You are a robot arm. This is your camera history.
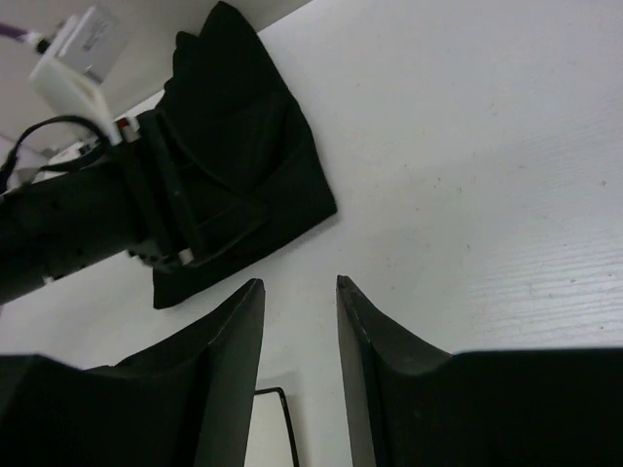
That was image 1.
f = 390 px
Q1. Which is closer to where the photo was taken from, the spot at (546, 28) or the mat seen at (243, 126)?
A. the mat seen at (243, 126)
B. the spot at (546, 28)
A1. B. the spot at (546, 28)

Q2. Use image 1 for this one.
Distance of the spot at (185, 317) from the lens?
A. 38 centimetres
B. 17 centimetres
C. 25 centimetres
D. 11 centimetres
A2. A. 38 centimetres

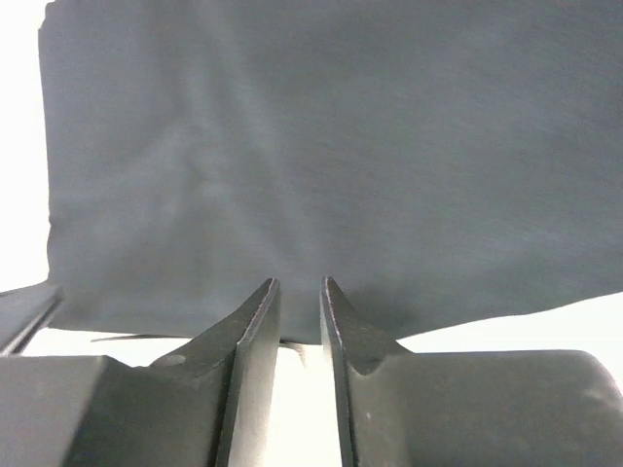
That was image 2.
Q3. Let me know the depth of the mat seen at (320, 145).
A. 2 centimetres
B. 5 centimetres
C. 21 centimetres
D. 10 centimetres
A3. C. 21 centimetres

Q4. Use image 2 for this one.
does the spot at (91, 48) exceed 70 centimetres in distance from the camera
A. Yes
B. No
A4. B. No

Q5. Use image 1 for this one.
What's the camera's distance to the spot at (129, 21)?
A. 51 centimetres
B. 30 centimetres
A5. A. 51 centimetres

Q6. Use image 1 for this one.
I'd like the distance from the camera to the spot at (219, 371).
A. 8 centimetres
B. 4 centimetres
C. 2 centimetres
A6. A. 8 centimetres

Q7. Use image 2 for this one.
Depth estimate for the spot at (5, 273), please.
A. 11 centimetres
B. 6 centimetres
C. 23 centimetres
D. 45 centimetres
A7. D. 45 centimetres

